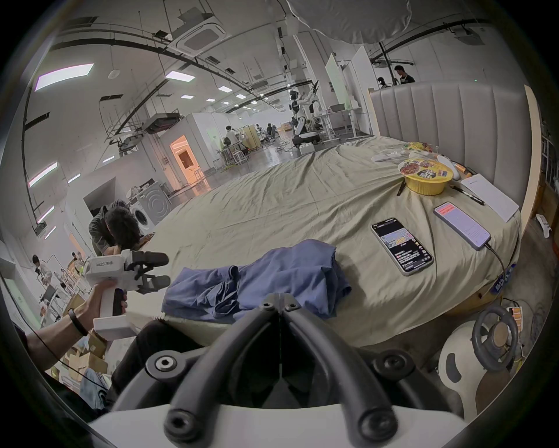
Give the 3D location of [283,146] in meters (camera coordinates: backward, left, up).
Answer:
(-5.102, -0.132, 2.579)

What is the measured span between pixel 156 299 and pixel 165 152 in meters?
8.583

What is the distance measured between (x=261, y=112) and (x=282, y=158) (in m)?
4.055

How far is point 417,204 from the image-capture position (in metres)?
0.335

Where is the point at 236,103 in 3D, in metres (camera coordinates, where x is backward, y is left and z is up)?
(-6.007, 1.943, 5.410)

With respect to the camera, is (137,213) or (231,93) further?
(231,93)

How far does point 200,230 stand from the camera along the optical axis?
2.218 ft

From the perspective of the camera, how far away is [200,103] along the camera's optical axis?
18.751 ft

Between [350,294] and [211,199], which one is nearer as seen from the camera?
[350,294]

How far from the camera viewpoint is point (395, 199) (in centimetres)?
39.4

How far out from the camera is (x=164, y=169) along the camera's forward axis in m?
6.113

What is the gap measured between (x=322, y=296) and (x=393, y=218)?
0.892ft

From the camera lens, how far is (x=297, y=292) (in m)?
0.221

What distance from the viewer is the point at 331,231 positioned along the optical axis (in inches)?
15.28

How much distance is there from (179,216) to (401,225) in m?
1.229

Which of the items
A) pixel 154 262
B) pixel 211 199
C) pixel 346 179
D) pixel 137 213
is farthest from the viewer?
pixel 137 213

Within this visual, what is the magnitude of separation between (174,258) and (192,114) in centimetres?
761.1

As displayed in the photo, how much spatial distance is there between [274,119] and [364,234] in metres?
7.566

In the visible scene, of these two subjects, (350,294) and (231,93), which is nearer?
(350,294)

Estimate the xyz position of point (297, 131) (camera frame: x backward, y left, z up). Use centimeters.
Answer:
(-386.7, -46.8, 240.5)

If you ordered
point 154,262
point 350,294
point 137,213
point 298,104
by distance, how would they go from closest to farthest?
1. point 350,294
2. point 154,262
3. point 137,213
4. point 298,104

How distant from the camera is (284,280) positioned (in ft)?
0.781

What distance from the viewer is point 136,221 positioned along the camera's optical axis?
91.4 centimetres
